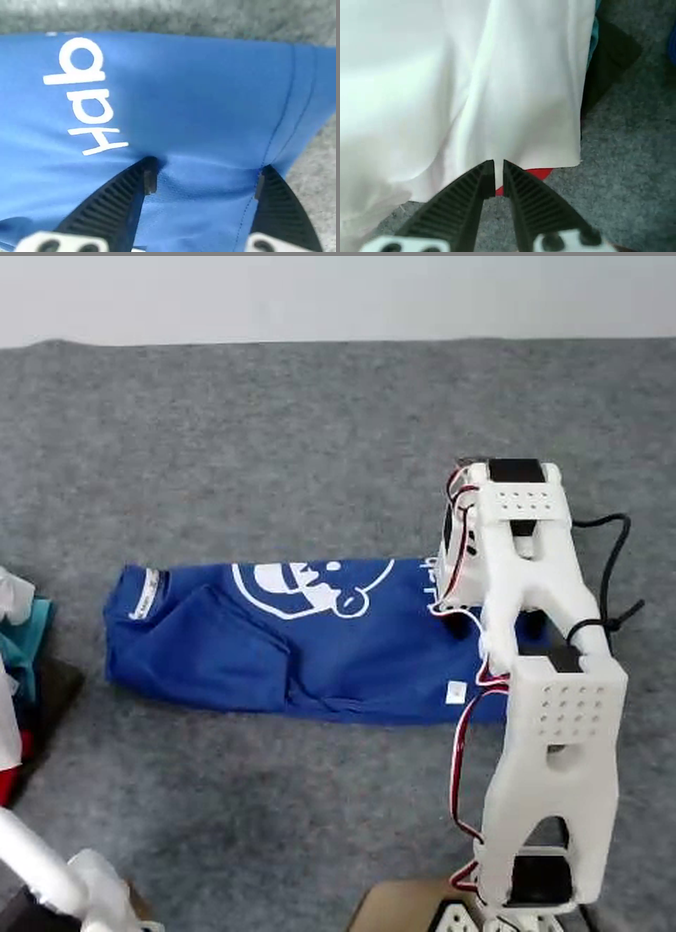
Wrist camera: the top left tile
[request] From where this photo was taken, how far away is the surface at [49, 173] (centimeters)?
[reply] 12.7 centimeters
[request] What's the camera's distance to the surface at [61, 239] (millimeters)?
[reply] 73 millimeters
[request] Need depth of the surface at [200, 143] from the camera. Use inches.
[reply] 4.5 inches
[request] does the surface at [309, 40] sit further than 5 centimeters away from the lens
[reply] yes
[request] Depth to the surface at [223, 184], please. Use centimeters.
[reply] 12.9 centimeters
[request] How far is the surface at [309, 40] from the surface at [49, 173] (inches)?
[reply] 5.3 inches
